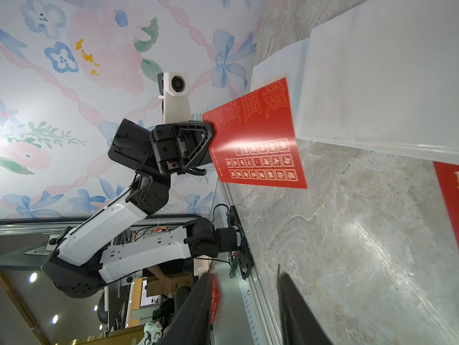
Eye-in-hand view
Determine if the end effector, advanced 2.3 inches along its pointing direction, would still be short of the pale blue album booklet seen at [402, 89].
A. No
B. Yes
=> B
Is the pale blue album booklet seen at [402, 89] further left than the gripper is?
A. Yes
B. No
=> B
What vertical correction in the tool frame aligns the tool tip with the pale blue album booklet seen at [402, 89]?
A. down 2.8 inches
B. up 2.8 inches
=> B
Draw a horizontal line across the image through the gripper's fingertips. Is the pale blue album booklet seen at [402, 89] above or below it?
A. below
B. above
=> B
